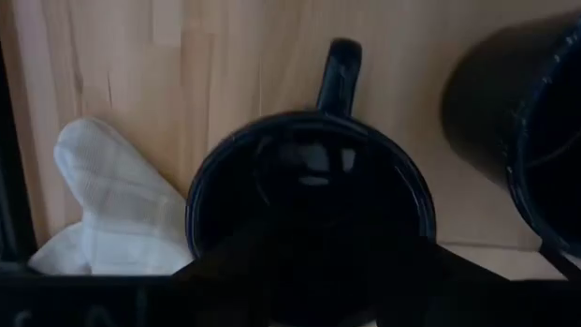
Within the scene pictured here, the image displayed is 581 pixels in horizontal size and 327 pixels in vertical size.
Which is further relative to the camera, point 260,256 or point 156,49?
point 156,49

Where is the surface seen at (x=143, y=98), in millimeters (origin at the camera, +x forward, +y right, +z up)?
(244, -118, 52)

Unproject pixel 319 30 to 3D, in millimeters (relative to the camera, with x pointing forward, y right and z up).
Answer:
(213, 20, 93)

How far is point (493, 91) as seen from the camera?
4.88 inches

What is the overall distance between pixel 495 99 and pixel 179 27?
20.9 cm

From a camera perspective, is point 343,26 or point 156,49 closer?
point 343,26

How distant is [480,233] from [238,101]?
0.203m

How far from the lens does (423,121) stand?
0.192 m

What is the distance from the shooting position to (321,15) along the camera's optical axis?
0.210 m

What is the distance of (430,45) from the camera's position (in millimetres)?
176

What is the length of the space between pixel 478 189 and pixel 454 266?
0.177 metres

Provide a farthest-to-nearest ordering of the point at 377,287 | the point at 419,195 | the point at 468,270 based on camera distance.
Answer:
1. the point at 419,195
2. the point at 377,287
3. the point at 468,270

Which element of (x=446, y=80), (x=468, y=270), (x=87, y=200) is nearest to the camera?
(x=468, y=270)

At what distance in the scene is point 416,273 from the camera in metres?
0.063

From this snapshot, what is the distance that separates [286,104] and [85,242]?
18.6 cm

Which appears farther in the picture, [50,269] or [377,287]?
[50,269]

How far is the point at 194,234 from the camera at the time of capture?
0.121 metres

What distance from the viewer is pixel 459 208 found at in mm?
213

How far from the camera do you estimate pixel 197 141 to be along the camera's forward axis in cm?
25.0

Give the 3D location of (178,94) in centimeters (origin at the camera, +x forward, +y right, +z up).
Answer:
(23.9, -8.8, 5.4)

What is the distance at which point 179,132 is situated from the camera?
0.817 feet

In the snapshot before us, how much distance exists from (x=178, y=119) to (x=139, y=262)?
116 millimetres

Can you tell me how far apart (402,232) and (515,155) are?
5.9 centimetres
